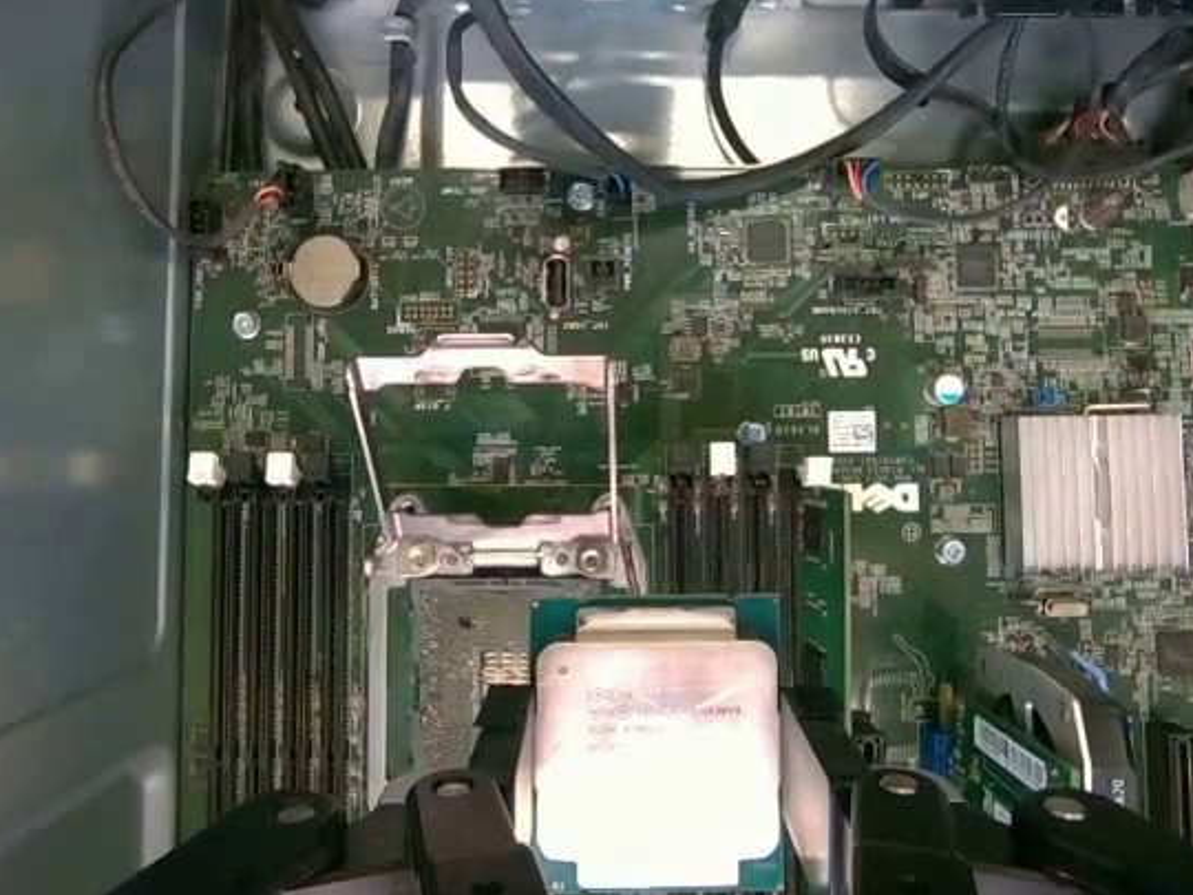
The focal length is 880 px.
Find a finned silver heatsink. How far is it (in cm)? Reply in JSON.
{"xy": [1096, 485], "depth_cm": 22.7}
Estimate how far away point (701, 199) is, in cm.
23.6
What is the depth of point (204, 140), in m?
0.255
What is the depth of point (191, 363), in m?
0.245
